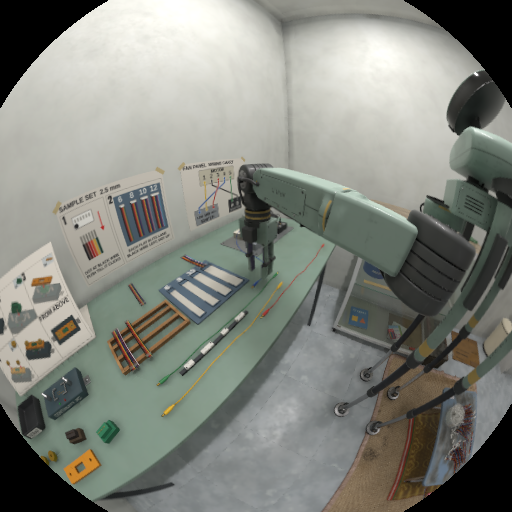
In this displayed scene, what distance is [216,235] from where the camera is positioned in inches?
32.87

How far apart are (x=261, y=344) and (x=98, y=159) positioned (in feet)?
2.334

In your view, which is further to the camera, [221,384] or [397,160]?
[397,160]

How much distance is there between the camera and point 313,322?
1279 millimetres

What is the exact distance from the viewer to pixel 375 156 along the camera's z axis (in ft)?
2.978

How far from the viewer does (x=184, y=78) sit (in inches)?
16.97

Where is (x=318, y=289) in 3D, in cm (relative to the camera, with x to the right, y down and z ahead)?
(39.1, 21.0, 105.5)

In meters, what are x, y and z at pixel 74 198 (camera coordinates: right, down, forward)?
(-0.557, -0.176, 0.320)

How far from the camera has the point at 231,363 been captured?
311 mm

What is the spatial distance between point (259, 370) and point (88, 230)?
1.143m

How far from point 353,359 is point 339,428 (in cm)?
49.8

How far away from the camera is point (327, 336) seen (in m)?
1.152

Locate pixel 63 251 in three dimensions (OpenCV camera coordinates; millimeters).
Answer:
(-610, -14, 325)

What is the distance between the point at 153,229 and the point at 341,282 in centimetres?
156.1

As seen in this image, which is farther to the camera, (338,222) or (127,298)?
(127,298)

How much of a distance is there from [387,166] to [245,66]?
3.683ft

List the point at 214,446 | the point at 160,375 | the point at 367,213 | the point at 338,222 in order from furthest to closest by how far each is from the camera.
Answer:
the point at 214,446, the point at 160,375, the point at 338,222, the point at 367,213

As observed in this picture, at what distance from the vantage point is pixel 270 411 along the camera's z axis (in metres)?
0.727

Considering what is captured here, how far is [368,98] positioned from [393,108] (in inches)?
7.42

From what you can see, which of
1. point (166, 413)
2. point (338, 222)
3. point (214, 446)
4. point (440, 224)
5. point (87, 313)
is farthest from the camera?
point (214, 446)

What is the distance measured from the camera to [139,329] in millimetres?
354

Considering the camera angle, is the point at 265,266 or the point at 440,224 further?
the point at 265,266

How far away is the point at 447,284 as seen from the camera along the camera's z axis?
0.306ft
